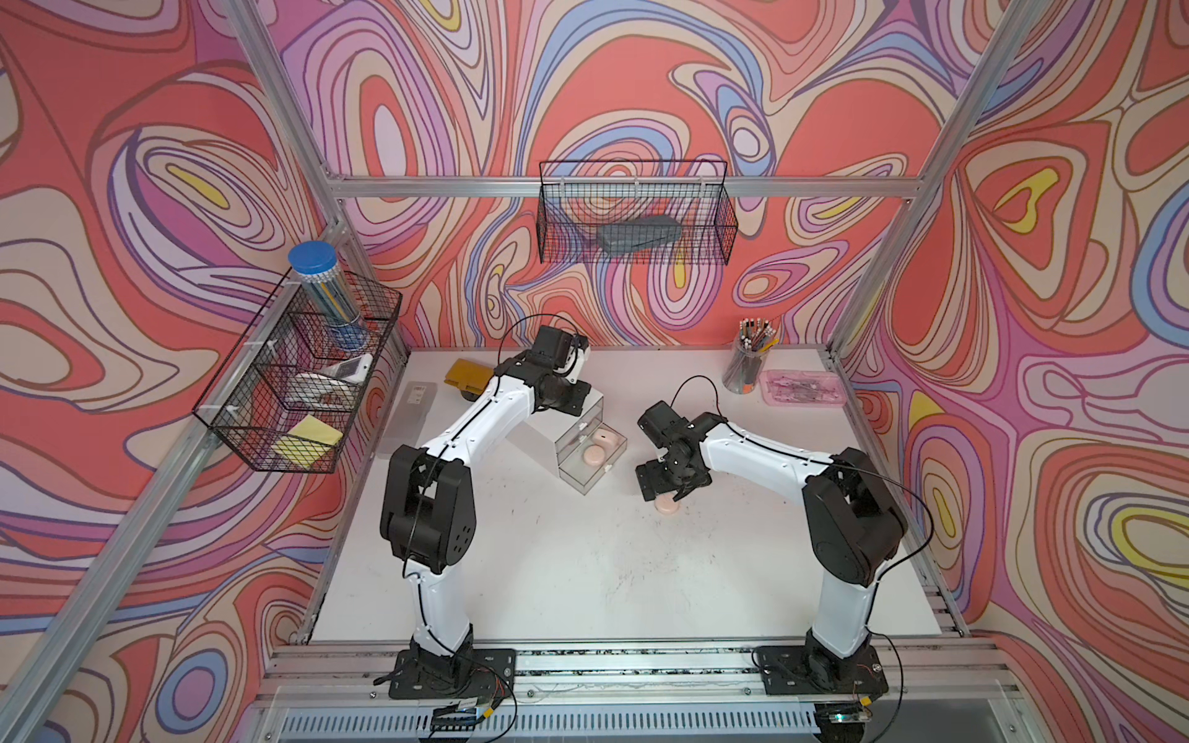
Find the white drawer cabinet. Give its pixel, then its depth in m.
(548, 431), 0.882 m
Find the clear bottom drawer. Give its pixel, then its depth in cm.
(584, 455), 99.7 cm
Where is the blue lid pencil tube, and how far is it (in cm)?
(316, 264), 70.9 cm
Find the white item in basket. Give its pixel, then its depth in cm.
(354, 369), 74.4 cm
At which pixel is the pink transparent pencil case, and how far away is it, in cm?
(779, 387), 113.9 cm
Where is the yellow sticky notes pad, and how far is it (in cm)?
(311, 441), 64.1 cm
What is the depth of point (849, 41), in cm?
75.5
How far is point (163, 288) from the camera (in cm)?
58.1
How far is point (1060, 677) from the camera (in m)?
0.666
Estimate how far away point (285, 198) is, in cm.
81.0
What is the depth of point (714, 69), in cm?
78.6
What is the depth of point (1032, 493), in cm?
70.2
